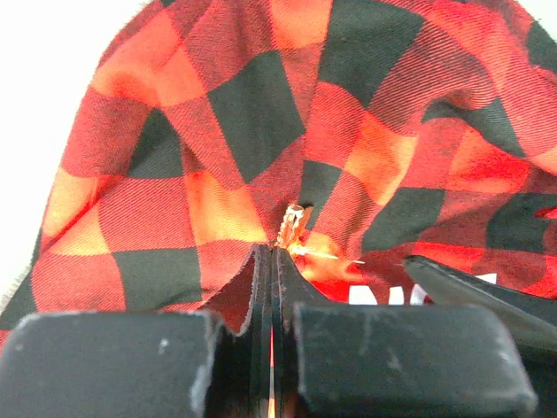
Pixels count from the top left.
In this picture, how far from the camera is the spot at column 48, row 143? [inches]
It's 6 inches away.
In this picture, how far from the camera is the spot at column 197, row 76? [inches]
It's 5 inches away.
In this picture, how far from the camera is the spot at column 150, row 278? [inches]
It's 6 inches away.
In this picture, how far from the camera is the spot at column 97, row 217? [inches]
It's 6 inches away.
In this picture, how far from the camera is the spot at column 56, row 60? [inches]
It's 5 inches away.
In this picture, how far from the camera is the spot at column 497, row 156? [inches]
It's 6 inches away.
